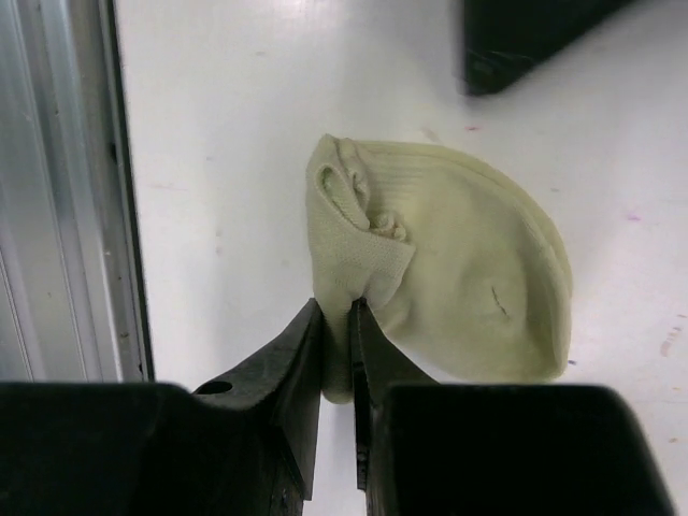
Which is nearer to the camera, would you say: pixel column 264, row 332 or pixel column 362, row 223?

Pixel column 362, row 223.

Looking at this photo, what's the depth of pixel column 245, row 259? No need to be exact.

17 cm.

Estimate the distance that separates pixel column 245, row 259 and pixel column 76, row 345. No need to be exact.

10 cm.

